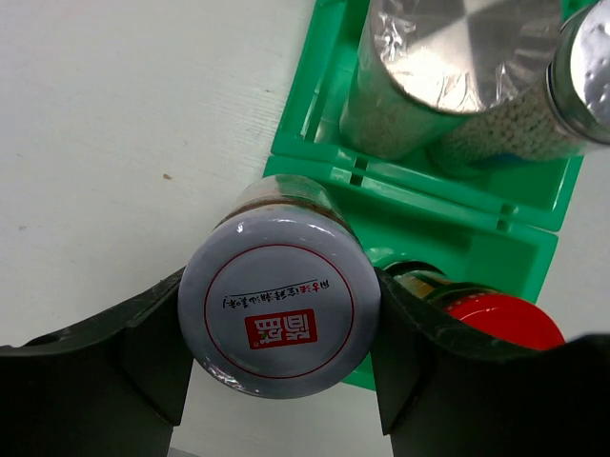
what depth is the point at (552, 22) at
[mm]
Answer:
130mm, roughly.
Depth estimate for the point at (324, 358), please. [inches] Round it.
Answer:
Estimated at 4in.
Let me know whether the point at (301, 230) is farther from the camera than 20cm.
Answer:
nope
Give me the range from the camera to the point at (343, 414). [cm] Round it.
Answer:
Around 30cm.
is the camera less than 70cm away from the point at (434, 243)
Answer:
yep
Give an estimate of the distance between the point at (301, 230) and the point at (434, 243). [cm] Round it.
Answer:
I get 21cm.
